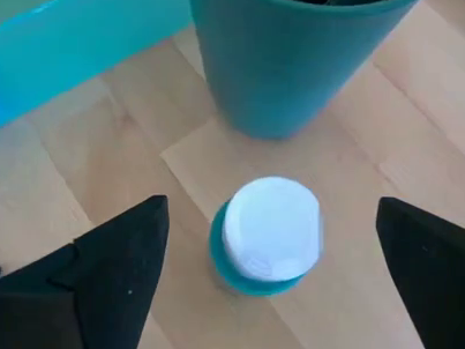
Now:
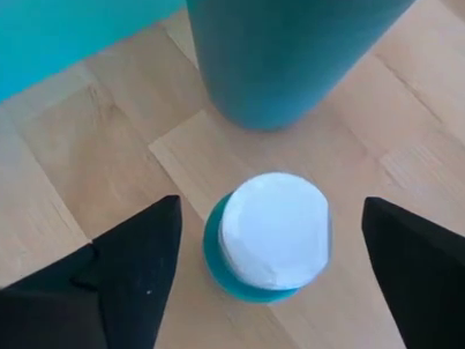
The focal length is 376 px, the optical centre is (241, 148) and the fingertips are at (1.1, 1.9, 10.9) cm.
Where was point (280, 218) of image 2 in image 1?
[276, 216]
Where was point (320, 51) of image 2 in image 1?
[315, 67]
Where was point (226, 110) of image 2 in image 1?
[234, 120]
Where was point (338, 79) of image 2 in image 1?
[334, 93]
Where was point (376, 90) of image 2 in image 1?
[375, 99]
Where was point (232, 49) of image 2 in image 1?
[237, 66]
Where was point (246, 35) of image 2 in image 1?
[249, 55]
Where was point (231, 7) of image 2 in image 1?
[235, 31]
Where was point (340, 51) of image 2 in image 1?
[334, 67]
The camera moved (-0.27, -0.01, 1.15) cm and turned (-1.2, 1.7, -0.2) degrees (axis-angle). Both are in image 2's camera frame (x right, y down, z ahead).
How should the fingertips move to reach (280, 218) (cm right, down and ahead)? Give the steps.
Match in image 1: (276, 216)
Lens distortion: small
With the camera's turn undone = (276, 216) rotated by (1.2, -1.7, 0.2) degrees = (264, 208)
Disparity in x = 264 − 280 = -16 px
Pixels from centre = 264 − 241 = 23 px
Depth = (focal length × move right − pixels from centre × move ahead) / disparity = (376 × (-0.27) − 23 × 1.15) / (-16) = (-101.52 − 26.45) / (-16) = -127.97 / (-16) = 8.0 cm
Right of the camera = (x − centre x) × depth / focal length = (280 − 241) × 8.0 / 376 = 0.8 cm
Down from the camera = (y − centre y) × depth / focal length = (218 − 148) × 8.0 / 376 = 1.5 cm
From the fingertips = (right, down, depth) − fingertips = (0.8, 1.5, 8.0) − (1.1, 1.9, 10.9) = (-0.3, -0.4, -2.9) cm
Would the fingertips close on that exact spot? maybe
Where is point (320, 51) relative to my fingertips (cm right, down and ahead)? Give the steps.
Match in image 1: (315, 67)
Lens distortion: small
With the camera's turn undone = (315, 67) rotated by (1.2, -1.7, 0.2) degrees = (304, 59)
Disparity in x = 304 − 320 = -16 px
Pixels from centre = 304 − 241 = 63 px
Depth = (focal length × move right − pixels from centre × move ahead) / disparity = (376 × (-0.27) − 63 × 1.15) / (-16) = (-101.52 − 72.45) / (-16) = -173.97 / (-16) = 10.9 cm
Right of the camera = (x − centre x) × depth / focal length = (320 − 241) × 10.9 / 376 = 2.3 cm
Down from the camera = (y − centre y) × depth / focal length = (51 − 148) × 10.9 / 376 = -2.8 cm
From the fingertips = (right, down, depth) − fingertips = (2.3, -2.8, 10.9) − (1.1, 1.9, 10.9) = (1.2, -4.7, 0.0) cm
Would the fingertips close on that exact spot? no
